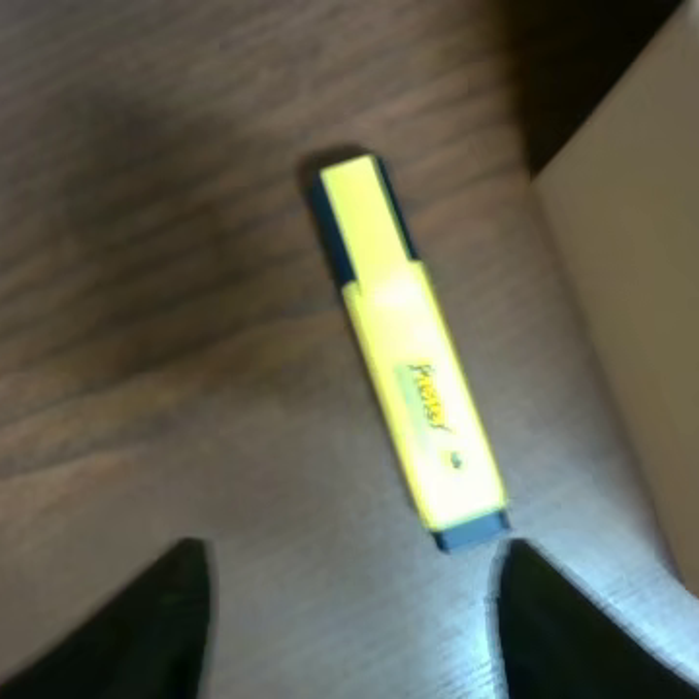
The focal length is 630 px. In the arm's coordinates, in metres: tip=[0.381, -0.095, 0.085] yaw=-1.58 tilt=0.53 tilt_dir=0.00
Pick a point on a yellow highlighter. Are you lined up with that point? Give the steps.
Yellow highlighter: pixel (379, 270)
Where the gripper would land: (346, 485)
Offset right in the image ≈ 0.009 m
Offset up in the image ≈ 0.062 m
Image right, in the arm's axes = (cos(yaw), sin(yaw)) = (cos(-1.58), sin(-1.58)) = (-0.009, -1.000)
Image up, in the arm's axes = (-sin(yaw), cos(yaw)) = (1.000, -0.009)
Move = offset right × image right + offset up × image up = 0.009 × (-0.009, -1.000) + 0.062 × (1.000, -0.009) = (0.062, -0.010) m
New position = tip + move = (0.381, -0.095) + (0.062, -0.010) = (0.443, -0.105) m
Distance to move = √(0.062² + (-0.010)²) = 0.063 m
Lined up (within 0.02 m)? 0.063 ≥ 0.02, so no
